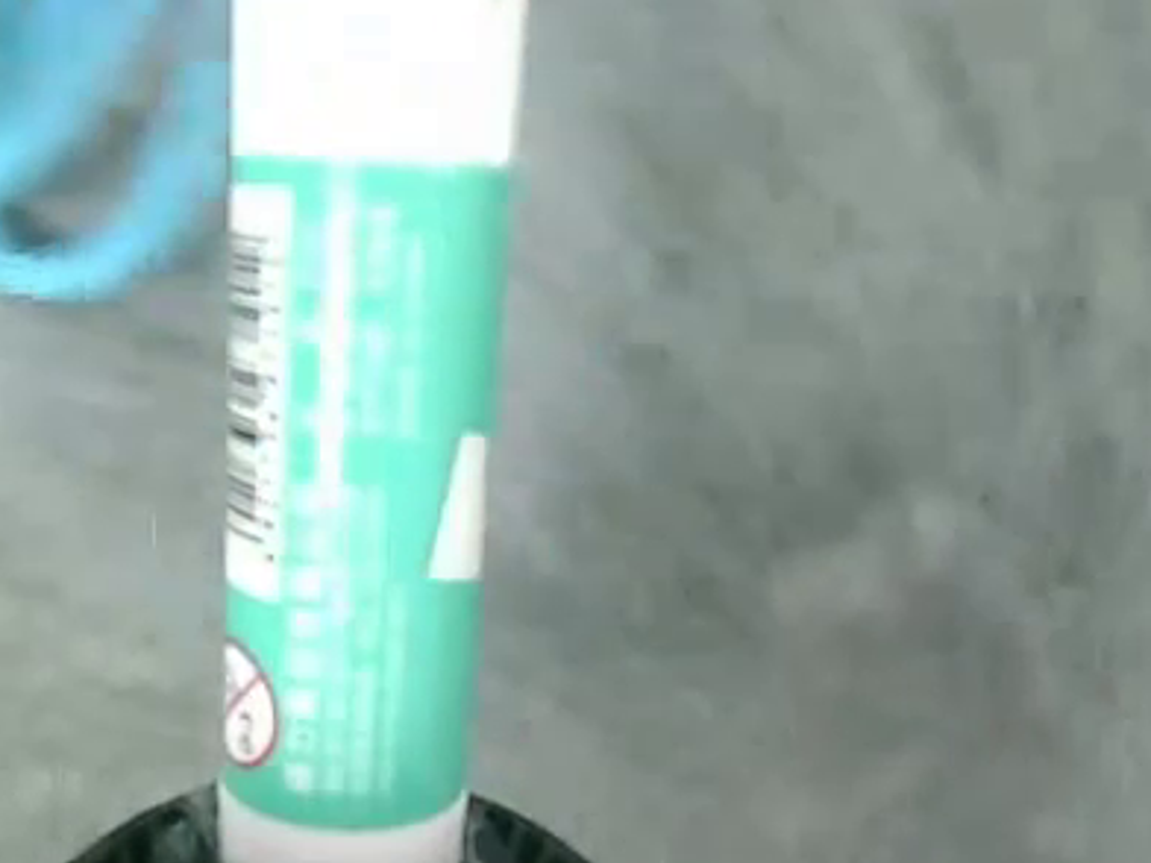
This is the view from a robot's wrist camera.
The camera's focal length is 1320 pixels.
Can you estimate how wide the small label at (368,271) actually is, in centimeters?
That'd be about 2.1 centimeters.
